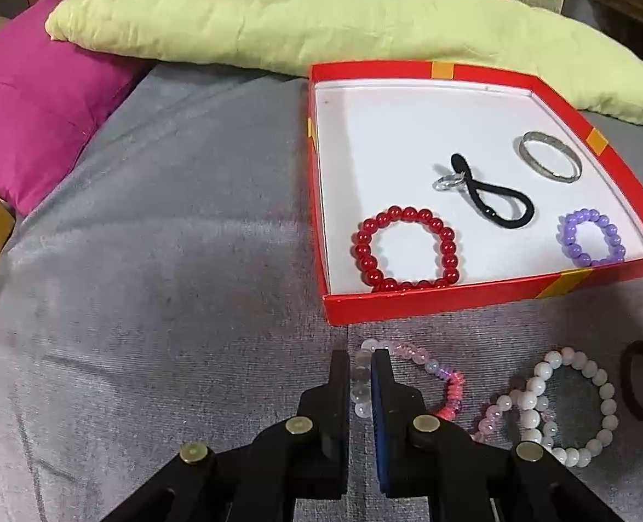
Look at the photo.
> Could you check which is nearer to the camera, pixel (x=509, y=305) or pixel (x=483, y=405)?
pixel (x=483, y=405)
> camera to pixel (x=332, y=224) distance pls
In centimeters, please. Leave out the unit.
20.6
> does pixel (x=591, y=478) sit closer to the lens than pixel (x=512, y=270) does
Yep
